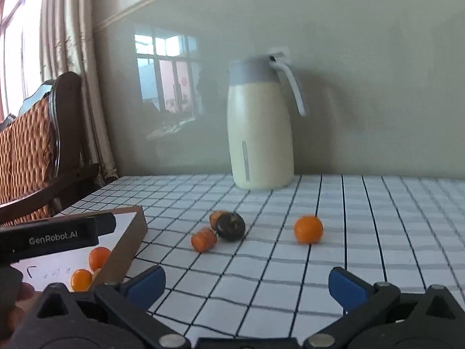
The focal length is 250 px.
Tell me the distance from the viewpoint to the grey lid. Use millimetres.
The grey lid is at a depth of 420 mm.
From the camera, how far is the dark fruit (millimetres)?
The dark fruit appears at a camera distance of 343 mm.
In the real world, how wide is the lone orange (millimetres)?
A gripper closing on the lone orange needs an opening of about 39 mm.
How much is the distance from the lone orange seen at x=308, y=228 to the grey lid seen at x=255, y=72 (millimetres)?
The lone orange and the grey lid sit about 303 mm from each other.
